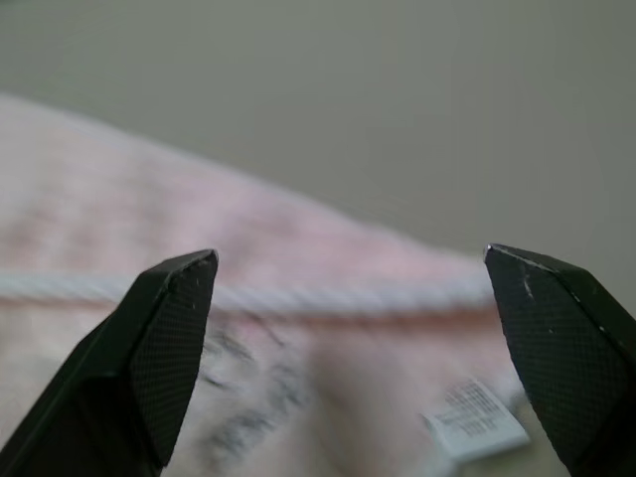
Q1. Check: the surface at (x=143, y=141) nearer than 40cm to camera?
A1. yes

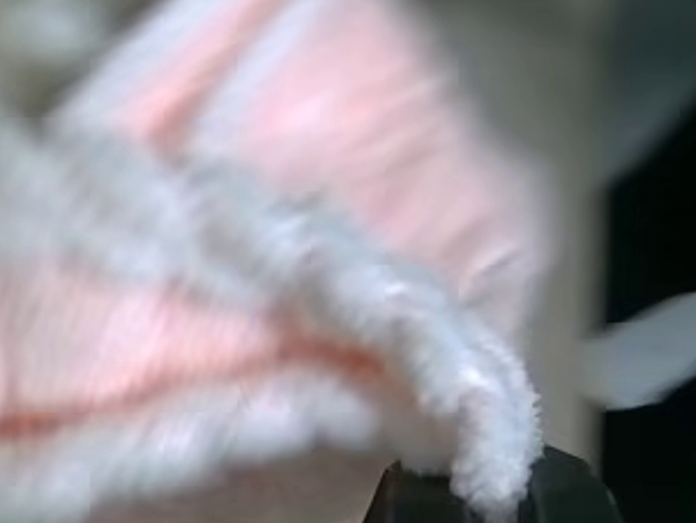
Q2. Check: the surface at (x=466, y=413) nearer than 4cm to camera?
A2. no

